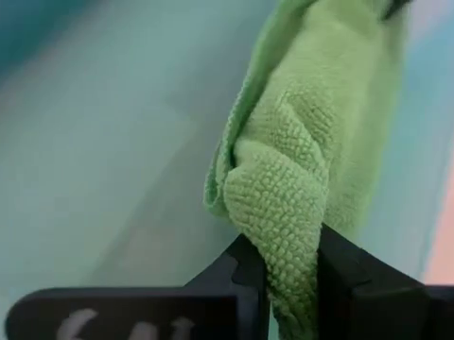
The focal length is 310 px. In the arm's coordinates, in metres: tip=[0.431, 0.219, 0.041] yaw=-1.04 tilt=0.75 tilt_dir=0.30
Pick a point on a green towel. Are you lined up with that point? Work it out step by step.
Green towel: at (312, 142)
Spot straight below the gripper: (281, 226)
Gap right in the picture ≈ 0.003 m
Gap up in the picture ≈ 0.021 m
Picture right, in the arm's axes = (cos(yaw), sin(yaw)) = (cos(-1.04), sin(-1.04)) = (0.506, -0.862)
Picture up, in the arm's axes = (-sin(yaw), cos(yaw)) = (0.862, 0.506)
Move = gap right * picture right + gap up * picture up = 0.003 * (0.506, -0.862) + 0.021 * (0.862, 0.506) = (0.020, 0.008) m
Goal = tip + move = (0.431, 0.219) + (0.020, 0.008) = (0.451, 0.227) m
Length of the move = sqrt(0.020^2 + 0.008^2) = 0.022 m
Lined up (within 0.02 m)? 0.022 >= 0.02, so no
